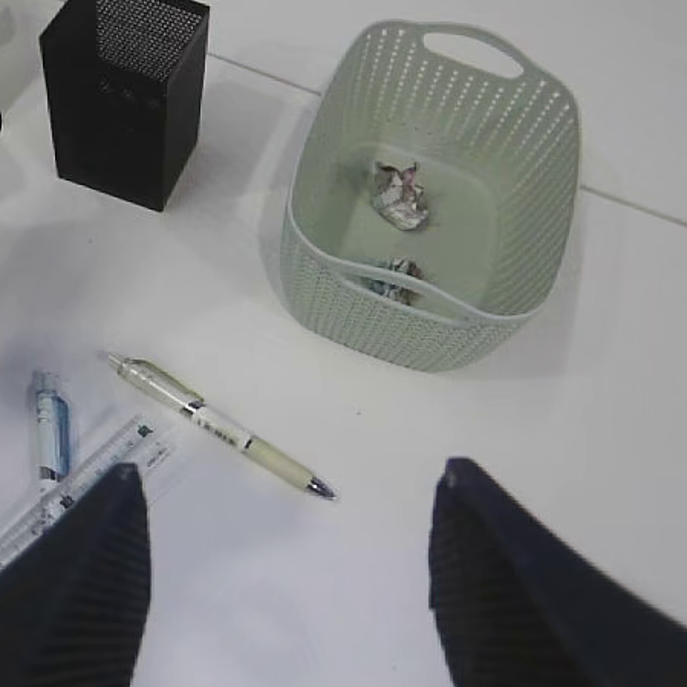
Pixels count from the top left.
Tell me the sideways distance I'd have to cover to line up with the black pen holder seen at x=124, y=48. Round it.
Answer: Best guess: 9 cm to the left.
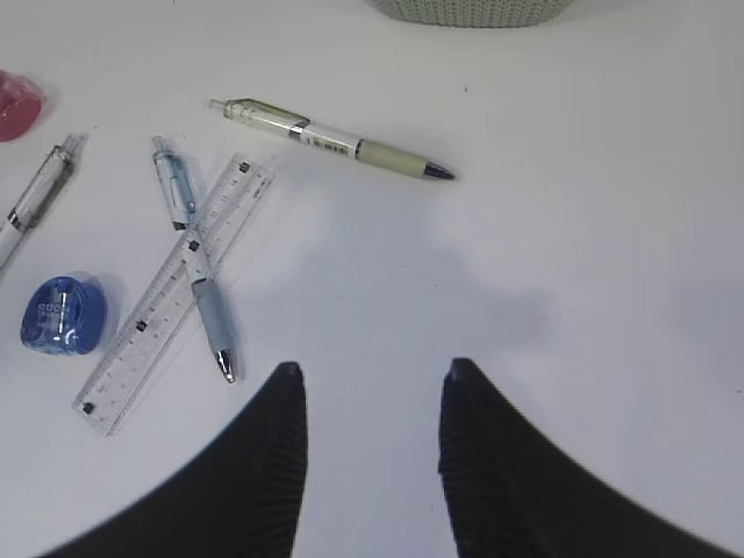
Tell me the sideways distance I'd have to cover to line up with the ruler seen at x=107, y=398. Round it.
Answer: Best guess: 13 cm to the left.
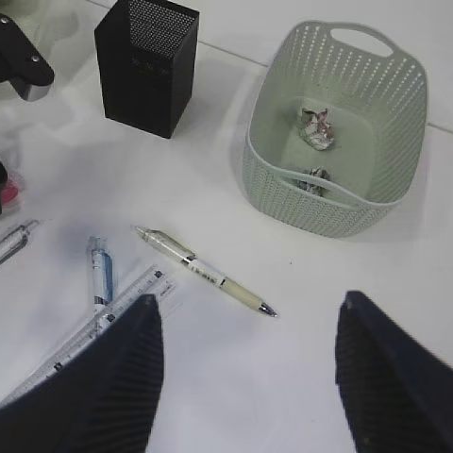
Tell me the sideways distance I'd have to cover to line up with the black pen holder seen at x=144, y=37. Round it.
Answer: Best guess: 10 cm to the left.
